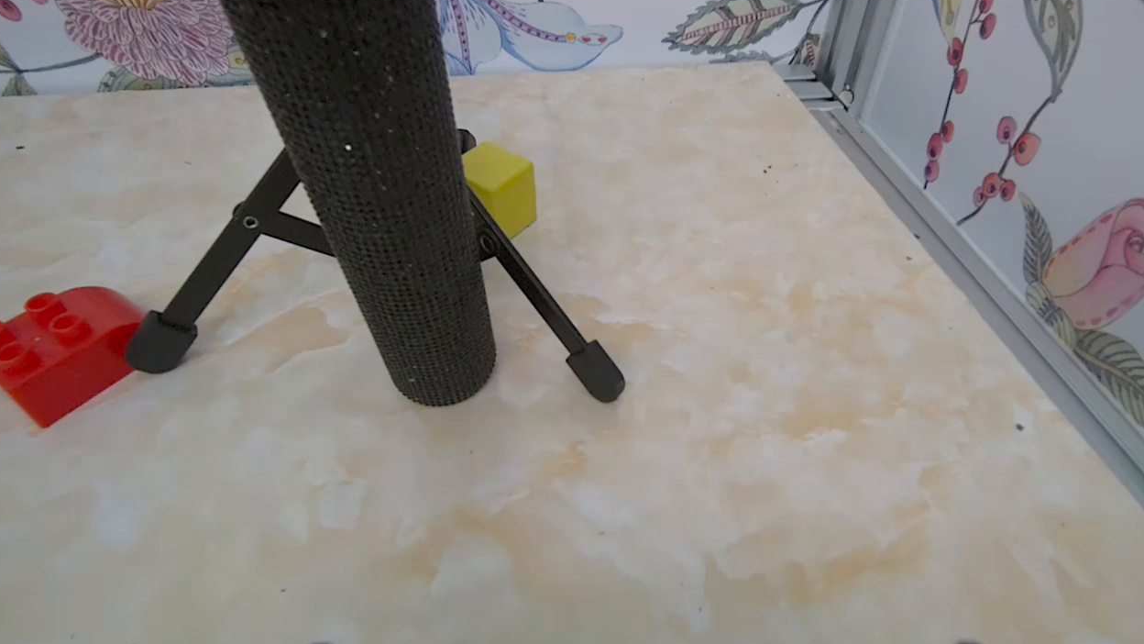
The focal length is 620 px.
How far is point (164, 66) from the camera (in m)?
0.396
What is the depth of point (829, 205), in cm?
32.8
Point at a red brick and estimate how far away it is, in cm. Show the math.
Position in the image: (47, 348)
Opposite edges: (31, 299), (95, 397)
Size in the image = sqrt((95 - 31)^2 + (397 - 299)^2) = 117 px
Real size ≈ 3.8 cm
Distance = focal length * real size / size in the image = 620 * 3.8 / 117 = 20.1 cm
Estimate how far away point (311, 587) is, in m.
0.177
